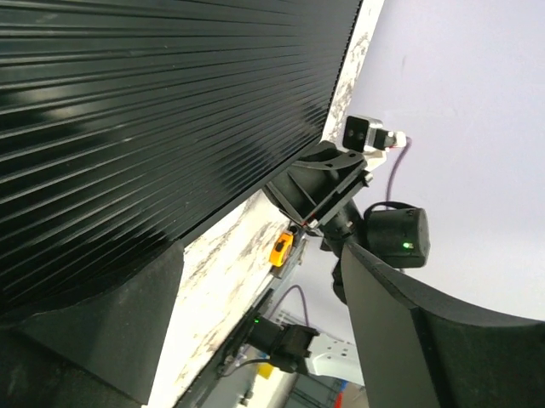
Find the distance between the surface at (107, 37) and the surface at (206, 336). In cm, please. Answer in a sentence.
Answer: I get 45.8 centimetres.
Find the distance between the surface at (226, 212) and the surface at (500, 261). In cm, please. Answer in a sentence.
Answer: I get 75.1 centimetres.
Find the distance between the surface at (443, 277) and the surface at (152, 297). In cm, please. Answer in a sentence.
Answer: I get 82.5 centimetres.
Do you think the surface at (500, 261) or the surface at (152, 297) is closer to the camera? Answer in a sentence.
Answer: The surface at (152, 297) is nearer the lens.
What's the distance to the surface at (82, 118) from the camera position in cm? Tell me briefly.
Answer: Close to 8.5 centimetres.
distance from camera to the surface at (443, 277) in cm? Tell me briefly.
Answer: About 79.5 centimetres.
